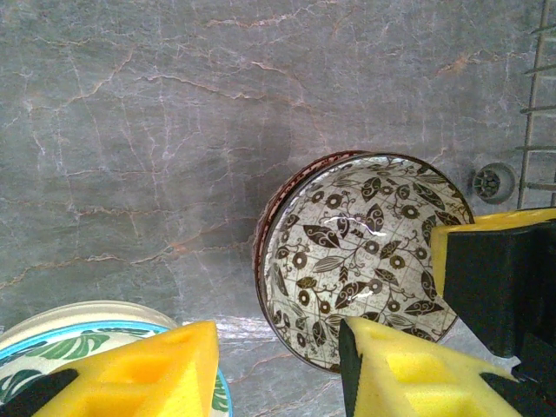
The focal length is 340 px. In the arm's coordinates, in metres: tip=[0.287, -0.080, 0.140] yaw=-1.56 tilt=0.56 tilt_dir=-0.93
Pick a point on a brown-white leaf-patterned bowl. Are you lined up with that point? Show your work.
Brown-white leaf-patterned bowl: at (356, 252)
Going straight down, the gripper lands at: (184, 242)
Gap right in the picture ≈ 0.099 m
Gap up in the picture ≈ -0.010 m
Picture right, in the arm's axes = (cos(yaw), sin(yaw)) = (cos(-1.56), sin(-1.56)) = (0.011, -1.000)
Picture up, in the arm's axes = (-sin(yaw), cos(yaw)) = (1.000, 0.011)
Move = gap right × picture right + gap up × picture up = 0.099 × (0.011, -1.000) + (-0.010) × (1.000, 0.011) = (-0.009, -0.099) m
Goal = tip + move = (0.287, -0.080) + (-0.009, -0.099) = (0.278, -0.179) m
Distance to move = √((-0.009)² + (-0.099)²) = 0.099 m
Lined up (within 0.02 m)? 0.099 ≥ 0.02, so no
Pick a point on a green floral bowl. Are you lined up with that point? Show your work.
Green floral bowl: at (52, 334)
Going straight down, the gripper lands at: (184, 242)
Gap right in the picture ≈ -0.060 m
Gap up in the picture ≈ -0.009 m
Picture right, in the arm's axes = (cos(yaw), sin(yaw)) = (cos(-1.56), sin(-1.56)) = (0.011, -1.000)
Picture up, in the arm's axes = (-sin(yaw), cos(yaw)) = (1.000, 0.011)
Move = gap right × picture right + gap up × picture up = -0.060 × (0.011, -1.000) + (-0.009) × (1.000, 0.011) = (-0.010, 0.060) m
Goal = tip + move = (0.287, -0.080) + (-0.010, 0.060) = (0.277, -0.020) m
Distance to move = √((-0.010)² + 0.060²) = 0.061 m
Lined up (within 0.02 m)? 0.061 ≥ 0.02, so no
